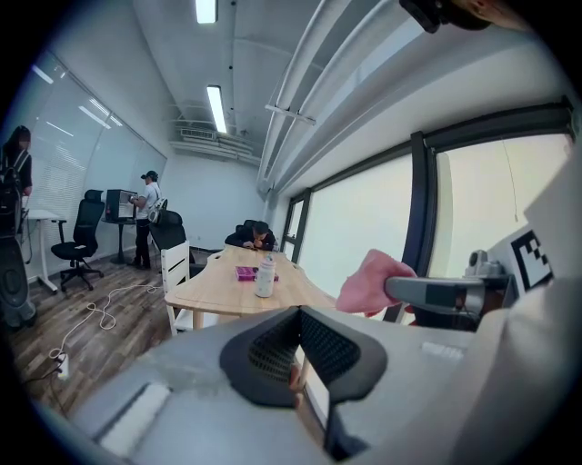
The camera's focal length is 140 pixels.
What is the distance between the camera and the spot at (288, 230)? about 292 cm
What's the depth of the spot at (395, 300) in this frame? about 13 cm
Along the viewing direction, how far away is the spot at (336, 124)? about 93 cm
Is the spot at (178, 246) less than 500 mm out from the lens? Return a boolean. false
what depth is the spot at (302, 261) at about 204 cm
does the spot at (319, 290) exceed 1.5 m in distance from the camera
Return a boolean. false
